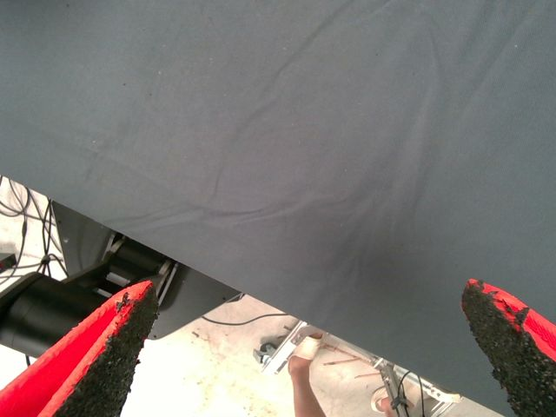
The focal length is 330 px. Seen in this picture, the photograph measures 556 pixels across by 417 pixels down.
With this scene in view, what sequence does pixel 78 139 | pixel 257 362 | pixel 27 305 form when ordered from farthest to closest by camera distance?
pixel 257 362 → pixel 27 305 → pixel 78 139

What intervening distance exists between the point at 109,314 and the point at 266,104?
0.845 ft

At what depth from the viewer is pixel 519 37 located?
0.920 feet

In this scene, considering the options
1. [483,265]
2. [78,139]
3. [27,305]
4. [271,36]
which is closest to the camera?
[271,36]

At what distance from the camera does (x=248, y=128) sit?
1.026ft

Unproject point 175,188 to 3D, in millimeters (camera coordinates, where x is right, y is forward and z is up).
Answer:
(-107, 328, 15)

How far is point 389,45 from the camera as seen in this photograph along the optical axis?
11.29 inches

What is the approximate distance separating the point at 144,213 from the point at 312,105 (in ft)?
0.642

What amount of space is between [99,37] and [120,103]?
5.7cm

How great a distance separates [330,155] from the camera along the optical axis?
0.318 meters

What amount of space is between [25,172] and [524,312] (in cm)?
39.9

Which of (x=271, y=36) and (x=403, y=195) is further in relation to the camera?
(x=403, y=195)

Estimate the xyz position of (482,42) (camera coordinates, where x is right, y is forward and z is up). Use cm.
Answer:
(17.1, 28.3, 13.9)

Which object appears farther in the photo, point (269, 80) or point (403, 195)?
point (403, 195)

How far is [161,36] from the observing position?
0.290 m

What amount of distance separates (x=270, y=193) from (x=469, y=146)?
19.3 cm

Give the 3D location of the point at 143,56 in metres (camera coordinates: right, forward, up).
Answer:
(-0.125, 0.295, 0.132)

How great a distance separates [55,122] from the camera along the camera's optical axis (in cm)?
31.0

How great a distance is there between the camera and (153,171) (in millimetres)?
323

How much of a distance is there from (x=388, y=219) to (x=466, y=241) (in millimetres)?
85

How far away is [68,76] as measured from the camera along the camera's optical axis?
299 mm

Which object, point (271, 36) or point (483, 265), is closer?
point (271, 36)

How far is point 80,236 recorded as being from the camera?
0.938m
